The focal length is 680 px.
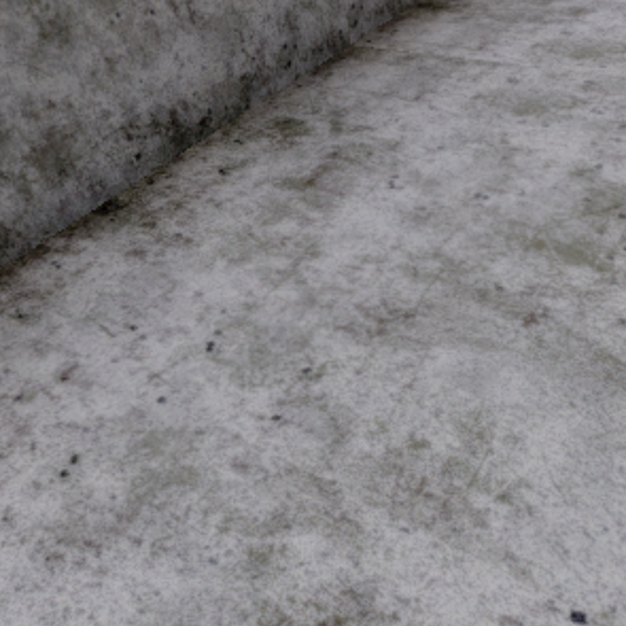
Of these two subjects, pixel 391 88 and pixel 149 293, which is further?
pixel 391 88

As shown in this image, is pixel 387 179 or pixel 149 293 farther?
pixel 387 179

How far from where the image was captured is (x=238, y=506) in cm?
135

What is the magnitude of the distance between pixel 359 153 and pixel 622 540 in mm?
1626

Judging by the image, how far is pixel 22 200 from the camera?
2214 mm

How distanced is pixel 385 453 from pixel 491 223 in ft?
2.82

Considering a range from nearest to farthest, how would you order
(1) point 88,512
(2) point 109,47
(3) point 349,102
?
(1) point 88,512 < (2) point 109,47 < (3) point 349,102

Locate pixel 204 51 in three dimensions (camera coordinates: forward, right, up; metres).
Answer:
(2.60, -0.38, 0.95)

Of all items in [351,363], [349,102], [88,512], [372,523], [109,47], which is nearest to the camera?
[372,523]

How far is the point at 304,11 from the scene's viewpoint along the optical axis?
294 centimetres

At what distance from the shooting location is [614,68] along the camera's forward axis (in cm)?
257

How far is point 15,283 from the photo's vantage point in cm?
214

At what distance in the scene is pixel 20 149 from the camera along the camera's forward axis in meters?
2.16

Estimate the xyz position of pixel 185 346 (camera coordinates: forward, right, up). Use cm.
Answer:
(176, -32, -9)

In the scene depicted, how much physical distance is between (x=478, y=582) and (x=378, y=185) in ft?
4.56

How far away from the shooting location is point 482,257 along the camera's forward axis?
1.82 m

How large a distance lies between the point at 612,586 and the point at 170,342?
1180 mm

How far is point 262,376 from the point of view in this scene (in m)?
1.63

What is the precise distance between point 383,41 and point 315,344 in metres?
2.05

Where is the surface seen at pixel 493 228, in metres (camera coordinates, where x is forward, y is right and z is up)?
(1.92, 0.52, 0.24)

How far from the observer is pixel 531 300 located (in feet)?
5.43

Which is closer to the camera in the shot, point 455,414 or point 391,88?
point 455,414

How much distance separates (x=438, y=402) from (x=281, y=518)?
1.38 feet
